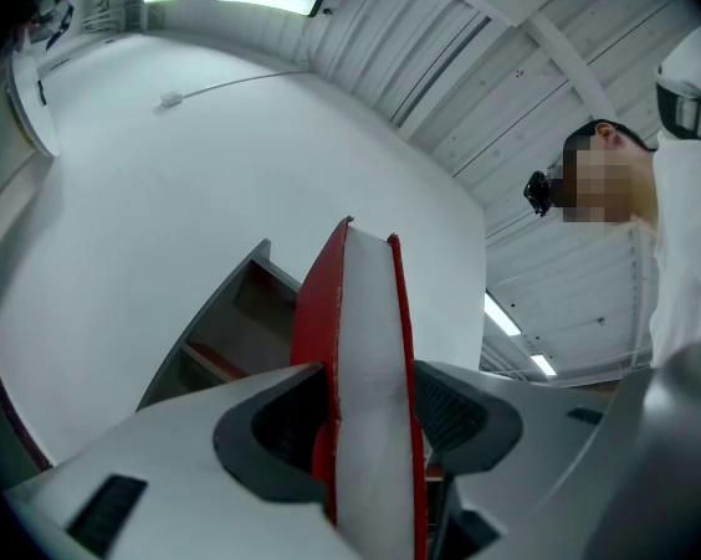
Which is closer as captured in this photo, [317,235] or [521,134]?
[317,235]

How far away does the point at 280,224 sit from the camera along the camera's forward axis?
1.765 ft

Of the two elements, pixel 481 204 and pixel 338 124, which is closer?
pixel 338 124

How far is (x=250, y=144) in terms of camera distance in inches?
22.77

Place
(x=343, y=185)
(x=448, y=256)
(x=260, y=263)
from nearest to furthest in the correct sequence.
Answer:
1. (x=260, y=263)
2. (x=343, y=185)
3. (x=448, y=256)

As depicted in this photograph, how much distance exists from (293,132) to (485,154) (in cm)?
133.8

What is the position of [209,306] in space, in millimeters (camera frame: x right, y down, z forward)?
(-254, 50, 300)

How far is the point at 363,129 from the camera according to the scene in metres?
0.943

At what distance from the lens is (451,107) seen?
0.897 m

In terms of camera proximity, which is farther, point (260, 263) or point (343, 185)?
point (343, 185)

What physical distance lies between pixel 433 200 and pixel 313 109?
2.856 ft

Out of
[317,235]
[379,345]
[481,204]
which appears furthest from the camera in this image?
[481,204]

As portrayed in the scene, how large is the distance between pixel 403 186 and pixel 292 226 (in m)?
0.646

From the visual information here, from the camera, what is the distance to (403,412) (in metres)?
0.101

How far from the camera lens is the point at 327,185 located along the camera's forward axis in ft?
2.183

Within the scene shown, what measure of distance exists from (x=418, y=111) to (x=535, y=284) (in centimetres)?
207.0

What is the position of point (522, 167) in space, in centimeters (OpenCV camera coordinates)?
(127.0, -83.5, 91.8)

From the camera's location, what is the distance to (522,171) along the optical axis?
942mm

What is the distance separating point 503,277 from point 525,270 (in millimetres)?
246

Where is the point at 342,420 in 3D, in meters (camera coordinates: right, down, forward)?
(-0.006, 0.077, 0.091)

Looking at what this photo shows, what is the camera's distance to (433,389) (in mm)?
84

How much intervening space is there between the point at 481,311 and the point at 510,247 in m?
1.118

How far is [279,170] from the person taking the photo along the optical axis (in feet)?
1.959
